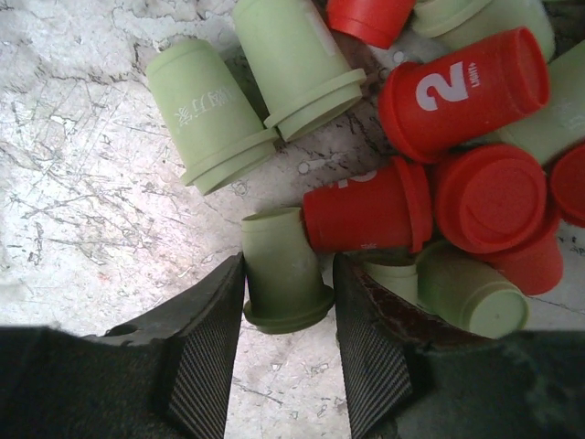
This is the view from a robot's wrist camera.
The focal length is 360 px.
Looking at this photo, what's the depth of pixel 501,262? Tell me briefly. -> 13.4 centimetres.
Tell me: pixel 452,26 or pixel 22,355, which is nearer the camera? Answer in a sentence. -> I'd say pixel 22,355.
Of pixel 220,137 and pixel 494,253, which sits deeper in the scene? Tell me briefly. -> Pixel 494,253, by depth.
Which is further into the scene, pixel 136,61 or pixel 269,18? Tell me briefly. -> Pixel 136,61, I'd say.
What's the distance between pixel 22,355 and pixel 501,262? Tell me briefly. -> Somewhere around 14.5 centimetres.
